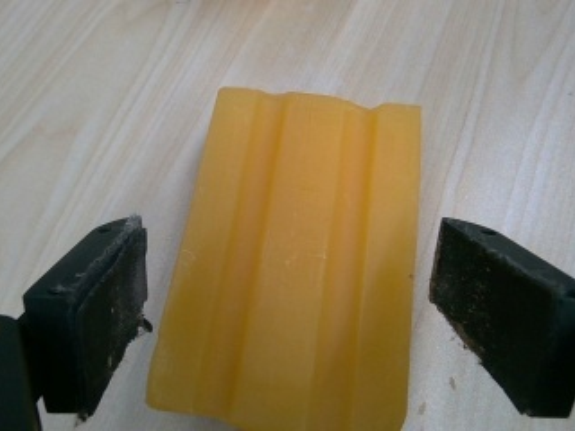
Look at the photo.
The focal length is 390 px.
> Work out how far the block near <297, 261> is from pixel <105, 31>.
158 millimeters
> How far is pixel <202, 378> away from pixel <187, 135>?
102 millimeters
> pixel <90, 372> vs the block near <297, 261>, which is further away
The block near <297, 261>
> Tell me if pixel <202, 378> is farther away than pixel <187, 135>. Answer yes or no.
No
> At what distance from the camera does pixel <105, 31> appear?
186 millimeters
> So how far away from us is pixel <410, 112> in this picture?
133 millimeters
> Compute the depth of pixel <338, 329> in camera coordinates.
109 millimeters
